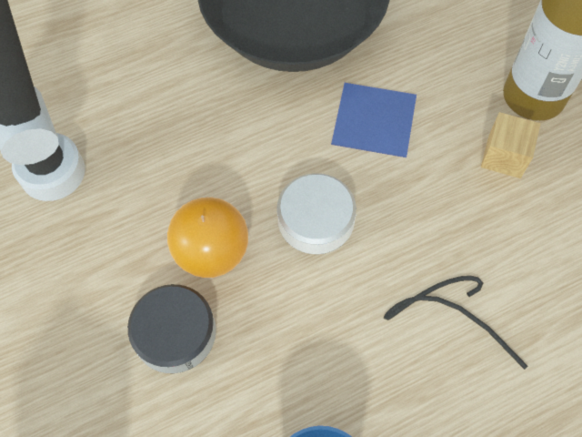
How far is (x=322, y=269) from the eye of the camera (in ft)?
2.48

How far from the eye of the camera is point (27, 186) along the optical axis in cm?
76.6

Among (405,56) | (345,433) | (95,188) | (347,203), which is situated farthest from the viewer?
(405,56)

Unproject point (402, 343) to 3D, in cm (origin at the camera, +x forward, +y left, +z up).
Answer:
(71.8, -11.4, -12.8)

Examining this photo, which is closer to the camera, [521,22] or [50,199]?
[50,199]

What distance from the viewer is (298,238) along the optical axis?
735 millimetres

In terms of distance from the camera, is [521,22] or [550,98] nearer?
[550,98]

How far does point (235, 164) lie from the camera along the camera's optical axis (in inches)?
31.99

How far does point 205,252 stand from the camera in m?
0.69

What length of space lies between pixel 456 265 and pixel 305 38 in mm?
346

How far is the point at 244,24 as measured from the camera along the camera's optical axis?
89.8cm

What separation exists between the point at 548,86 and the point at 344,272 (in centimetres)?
30.6

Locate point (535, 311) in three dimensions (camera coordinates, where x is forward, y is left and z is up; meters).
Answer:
(0.732, -0.254, -0.097)

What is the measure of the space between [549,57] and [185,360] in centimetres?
48.7

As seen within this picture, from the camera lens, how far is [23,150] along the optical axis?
0.70 meters

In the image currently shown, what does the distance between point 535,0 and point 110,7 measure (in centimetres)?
55.4

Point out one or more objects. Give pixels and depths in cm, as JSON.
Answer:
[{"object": "can", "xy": [172, 329], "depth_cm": 69.1}]

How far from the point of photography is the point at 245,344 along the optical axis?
71.9 centimetres
